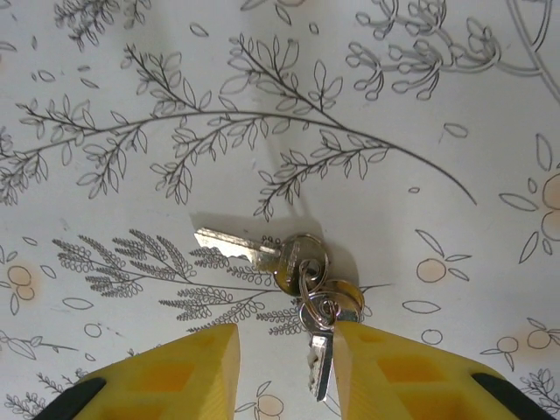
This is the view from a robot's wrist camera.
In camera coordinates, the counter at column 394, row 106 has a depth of 9 cm.
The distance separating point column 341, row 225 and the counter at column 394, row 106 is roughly 4 cm.
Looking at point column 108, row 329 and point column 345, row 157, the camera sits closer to point column 345, row 157.
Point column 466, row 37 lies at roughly 9 cm from the camera.
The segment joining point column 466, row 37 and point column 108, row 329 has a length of 15 cm.
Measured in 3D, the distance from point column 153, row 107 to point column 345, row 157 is 6 cm.
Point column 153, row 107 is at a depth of 10 cm.
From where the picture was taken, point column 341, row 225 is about 10 cm away.
